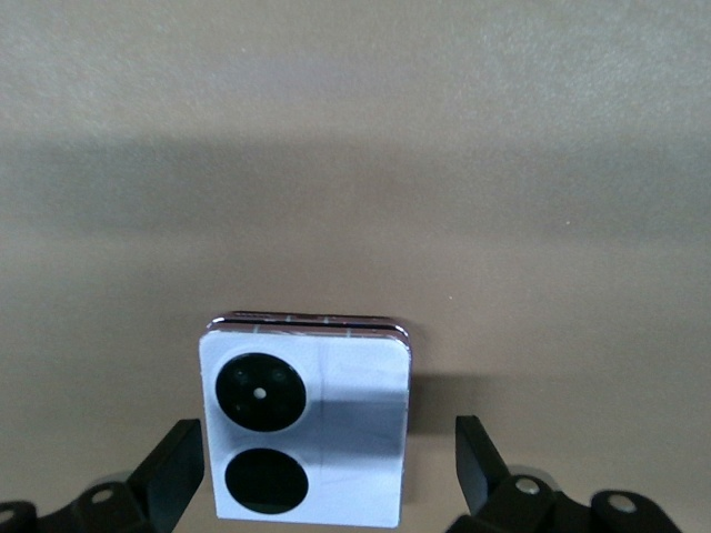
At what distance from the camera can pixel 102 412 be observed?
0.565ft

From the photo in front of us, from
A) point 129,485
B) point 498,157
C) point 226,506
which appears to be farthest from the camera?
point 226,506

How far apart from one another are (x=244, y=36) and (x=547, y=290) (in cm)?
12.8

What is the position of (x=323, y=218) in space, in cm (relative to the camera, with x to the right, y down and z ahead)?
(-1.2, -1.7, 14.5)

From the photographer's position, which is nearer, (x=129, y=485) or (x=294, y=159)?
(x=129, y=485)

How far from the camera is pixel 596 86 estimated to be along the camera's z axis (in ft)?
0.423

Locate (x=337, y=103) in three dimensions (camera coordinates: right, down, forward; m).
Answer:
(-0.007, -0.051, 0.134)

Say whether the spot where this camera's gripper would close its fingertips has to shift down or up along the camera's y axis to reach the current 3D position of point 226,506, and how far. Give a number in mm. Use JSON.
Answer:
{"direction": "down", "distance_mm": 28}

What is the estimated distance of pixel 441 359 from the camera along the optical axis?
15.9 cm

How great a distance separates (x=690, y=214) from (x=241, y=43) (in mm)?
153

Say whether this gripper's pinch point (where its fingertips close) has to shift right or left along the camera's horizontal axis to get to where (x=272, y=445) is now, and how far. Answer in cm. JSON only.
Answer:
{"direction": "left", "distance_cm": 1.9}

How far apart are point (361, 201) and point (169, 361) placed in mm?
95

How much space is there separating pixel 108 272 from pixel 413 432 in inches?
5.08

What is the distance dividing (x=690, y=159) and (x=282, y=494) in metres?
0.177

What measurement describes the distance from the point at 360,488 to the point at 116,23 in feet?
0.563

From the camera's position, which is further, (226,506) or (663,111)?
(226,506)

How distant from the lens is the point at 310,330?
14.0 cm

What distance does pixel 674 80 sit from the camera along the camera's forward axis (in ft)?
0.418

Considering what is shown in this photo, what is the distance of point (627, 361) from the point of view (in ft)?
0.512

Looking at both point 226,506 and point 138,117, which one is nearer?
point 138,117

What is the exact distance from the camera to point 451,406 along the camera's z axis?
0.165m

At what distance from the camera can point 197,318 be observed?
0.157 metres

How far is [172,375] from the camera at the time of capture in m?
0.165

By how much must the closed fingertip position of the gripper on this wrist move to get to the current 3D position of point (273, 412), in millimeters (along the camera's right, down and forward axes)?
(-17, -12, -21)

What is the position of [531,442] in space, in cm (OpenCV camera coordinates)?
(6.8, 6.9, 16.9)

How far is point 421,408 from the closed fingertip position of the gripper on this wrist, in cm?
3.6

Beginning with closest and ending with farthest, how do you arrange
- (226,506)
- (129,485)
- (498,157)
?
1. (129,485)
2. (498,157)
3. (226,506)
